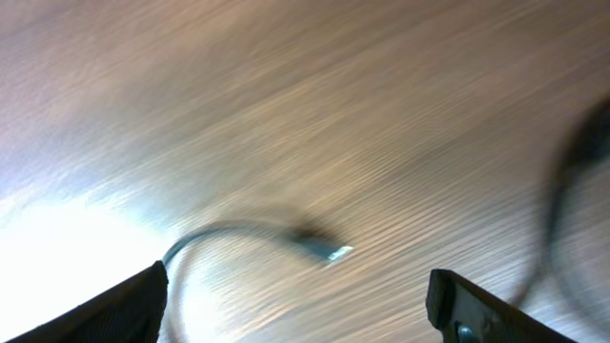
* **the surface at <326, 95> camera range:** 0.214 meters
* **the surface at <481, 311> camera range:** 0.071 meters
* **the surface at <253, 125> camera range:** 0.217 meters
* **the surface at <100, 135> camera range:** 0.223 meters
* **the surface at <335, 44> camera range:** 0.214 meters
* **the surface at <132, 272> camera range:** 0.221 meters
